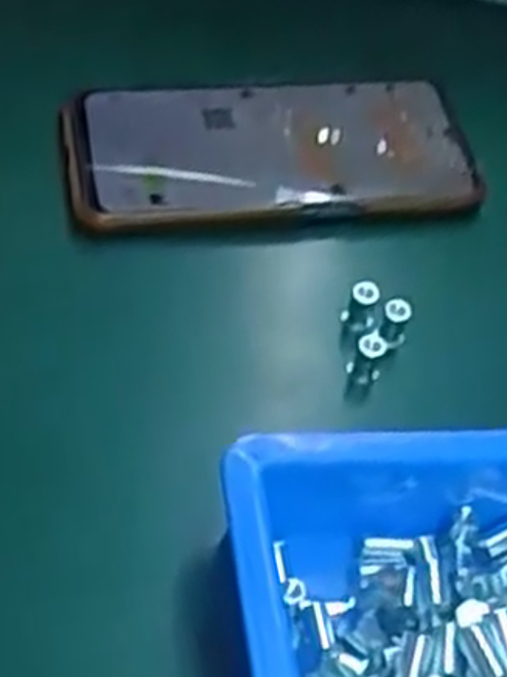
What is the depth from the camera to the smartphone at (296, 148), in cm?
44.8
